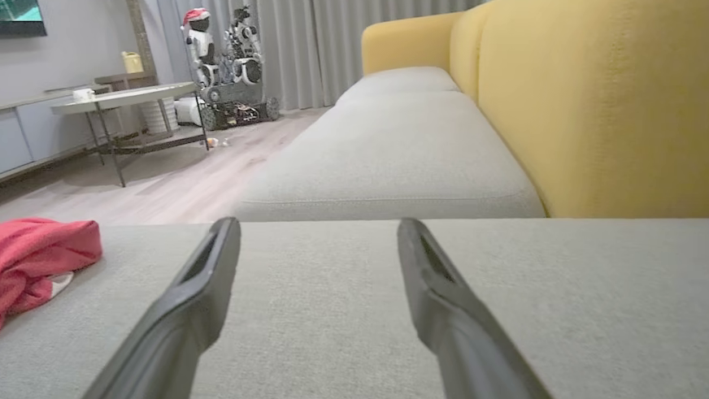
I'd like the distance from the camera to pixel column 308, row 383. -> about 0.265 metres
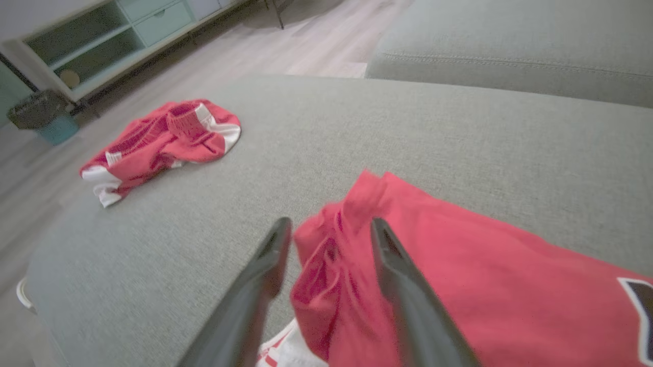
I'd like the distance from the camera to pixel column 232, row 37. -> about 1.896 metres
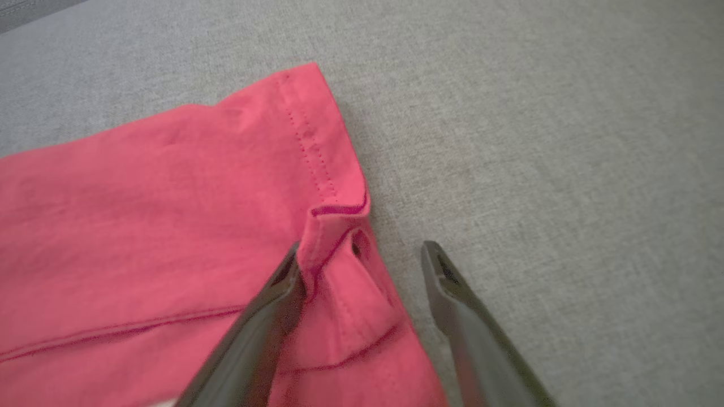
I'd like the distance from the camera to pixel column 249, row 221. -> about 0.105 metres
